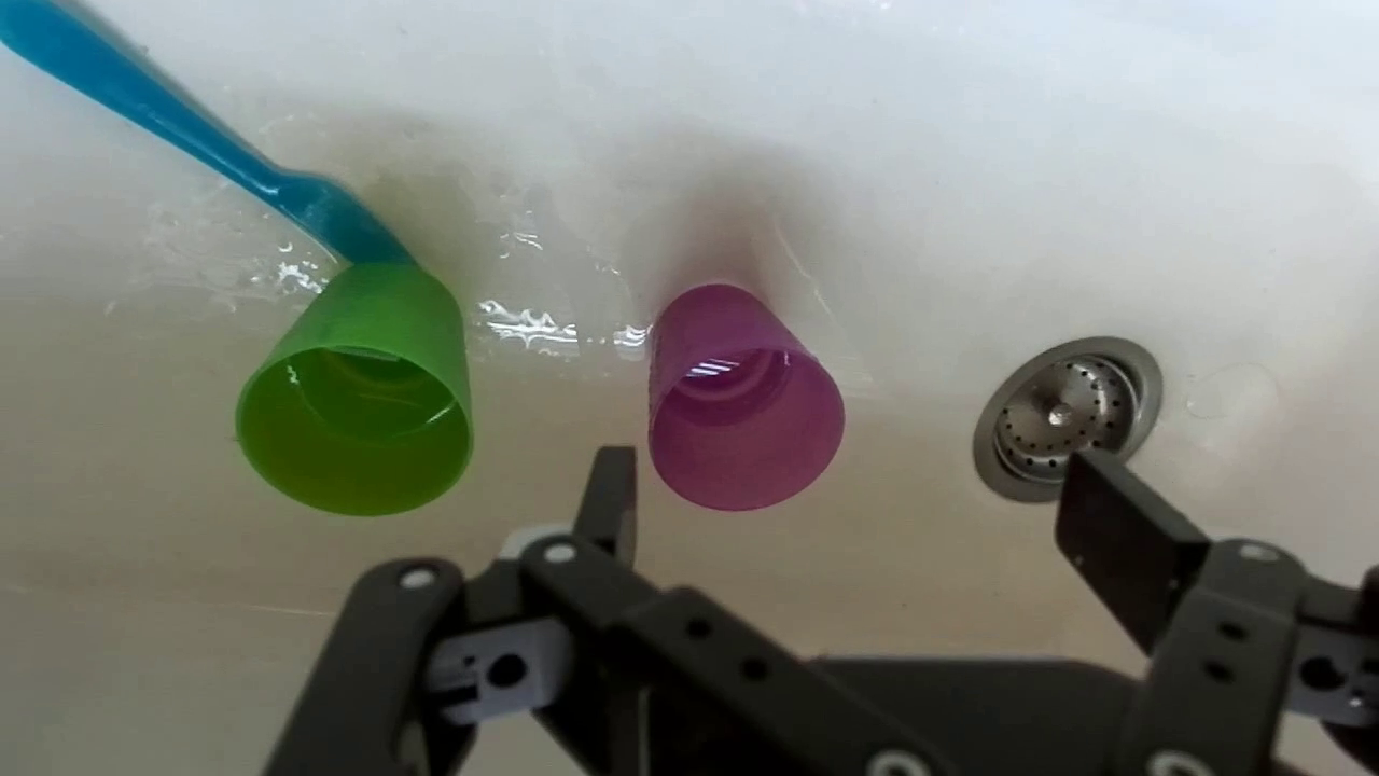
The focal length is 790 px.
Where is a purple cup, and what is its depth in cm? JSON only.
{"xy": [742, 431], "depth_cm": 34.3}
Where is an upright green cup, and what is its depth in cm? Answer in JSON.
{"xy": [354, 431], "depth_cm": 31.8}
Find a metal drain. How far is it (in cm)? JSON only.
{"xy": [1066, 416], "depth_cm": 43.6}
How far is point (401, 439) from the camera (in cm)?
32.1
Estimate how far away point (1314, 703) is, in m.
0.112
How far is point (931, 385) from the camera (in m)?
0.412
